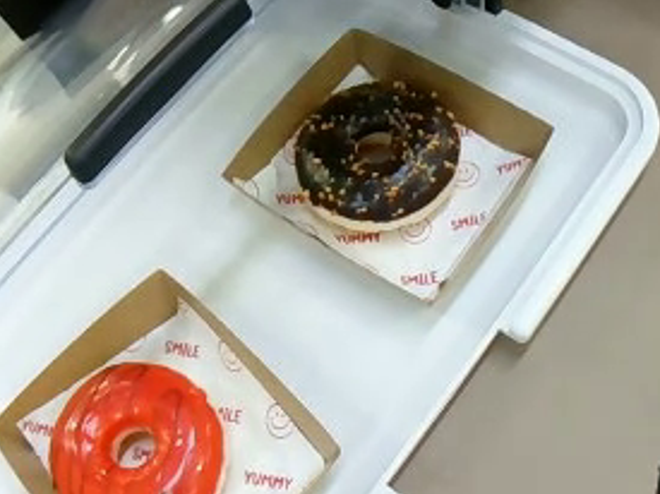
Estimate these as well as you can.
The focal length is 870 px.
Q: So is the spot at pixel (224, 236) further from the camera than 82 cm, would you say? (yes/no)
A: No.
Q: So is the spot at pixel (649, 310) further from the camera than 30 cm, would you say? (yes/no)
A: Yes.
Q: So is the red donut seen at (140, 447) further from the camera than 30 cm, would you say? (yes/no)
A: Yes.
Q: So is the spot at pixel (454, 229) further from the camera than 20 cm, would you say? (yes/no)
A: Yes.
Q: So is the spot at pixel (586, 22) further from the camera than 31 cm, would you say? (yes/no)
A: Yes.
